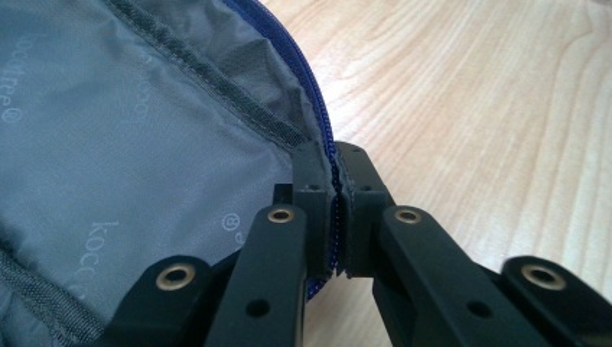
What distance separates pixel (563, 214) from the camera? 14.0 cm
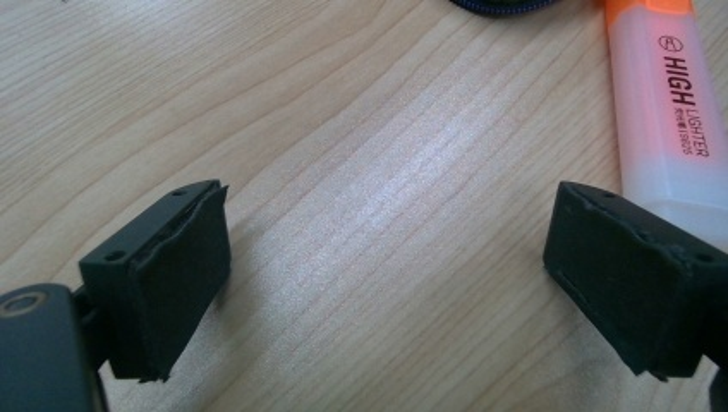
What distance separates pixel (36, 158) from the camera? 11.2 cm
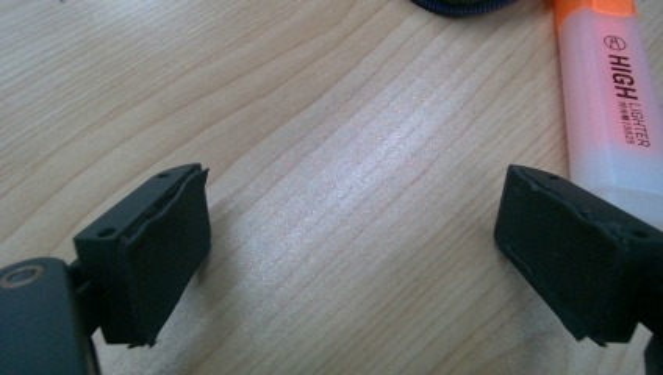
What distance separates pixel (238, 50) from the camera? 13.0 cm
